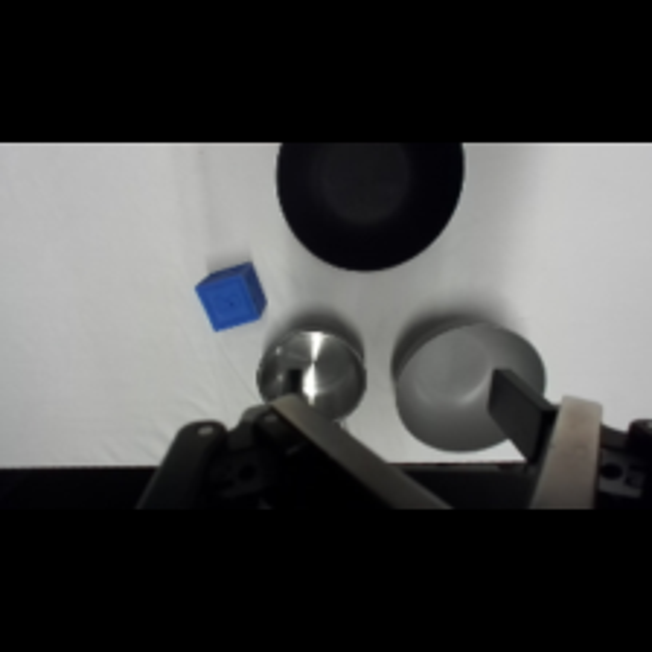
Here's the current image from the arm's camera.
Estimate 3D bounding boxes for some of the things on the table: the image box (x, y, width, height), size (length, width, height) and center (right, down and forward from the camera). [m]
1. blue cube: [195, 265, 73, 67], [0.065, 0.062, 0.050], [-0.106, -0.038, 0.414] m
2. gray bowl: [259, 332, 108, 90], [0.136, 0.102, 0.030], [-0.014, 0.060, 0.462] m
3. gray bowl: [396, 323, 151, 131], [0.177, 0.149, 0.058], [0.184, 0.082, 0.457] m

